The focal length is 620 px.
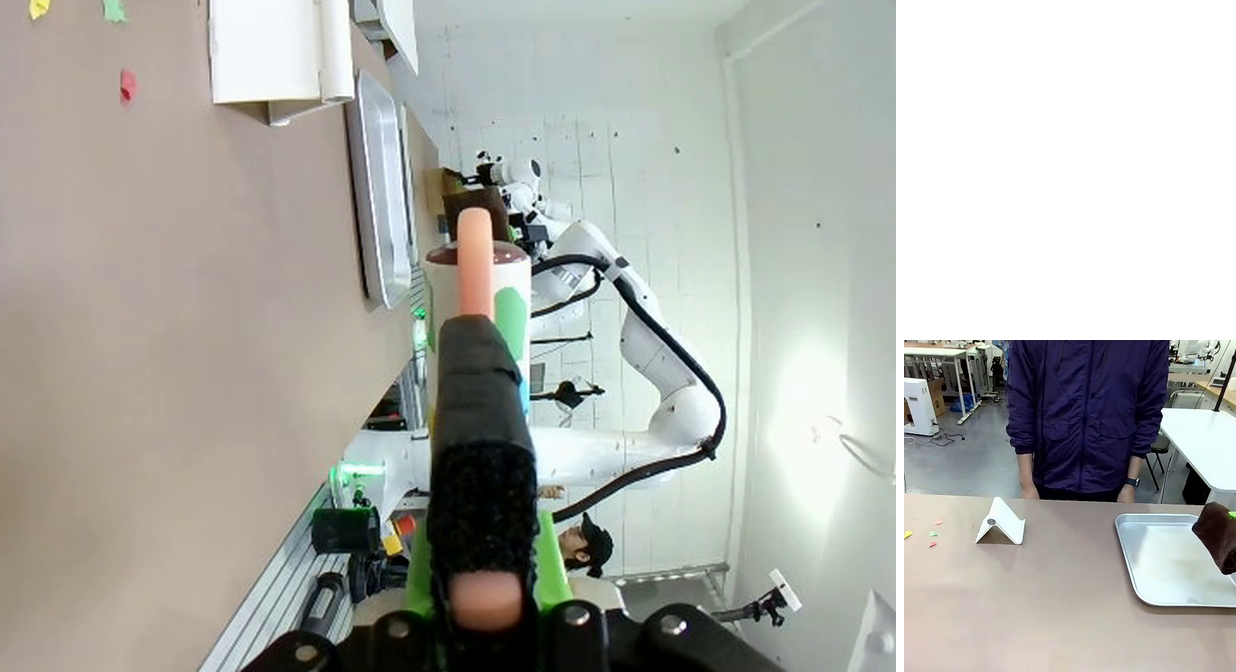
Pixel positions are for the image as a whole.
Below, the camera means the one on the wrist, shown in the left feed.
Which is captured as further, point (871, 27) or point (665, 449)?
point (871, 27)

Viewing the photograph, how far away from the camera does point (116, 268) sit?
29.8 cm

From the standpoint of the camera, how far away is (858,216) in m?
2.49

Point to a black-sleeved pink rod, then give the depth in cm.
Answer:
(479, 292), 16.3 cm

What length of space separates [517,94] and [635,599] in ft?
13.39

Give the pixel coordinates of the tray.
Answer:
(382, 175)

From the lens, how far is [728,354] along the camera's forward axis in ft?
14.17

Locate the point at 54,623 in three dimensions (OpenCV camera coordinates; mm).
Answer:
(-174, 121, 212)

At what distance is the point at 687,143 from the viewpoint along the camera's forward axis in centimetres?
418.5

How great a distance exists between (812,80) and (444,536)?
357.5 cm

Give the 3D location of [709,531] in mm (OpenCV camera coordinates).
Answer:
(2078, 1525, 4447)

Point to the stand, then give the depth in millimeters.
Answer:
[281,43], 436 millimeters

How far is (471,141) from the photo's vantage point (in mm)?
4459

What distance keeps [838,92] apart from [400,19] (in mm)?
2325

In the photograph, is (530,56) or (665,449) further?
(530,56)

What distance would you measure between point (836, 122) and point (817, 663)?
9.597ft

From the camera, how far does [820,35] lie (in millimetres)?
2541

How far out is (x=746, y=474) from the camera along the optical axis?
14.071 ft

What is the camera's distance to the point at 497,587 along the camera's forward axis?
0.10 metres

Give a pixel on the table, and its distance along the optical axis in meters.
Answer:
(73, 381), 0.255 meters

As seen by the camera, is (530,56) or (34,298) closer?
(34,298)
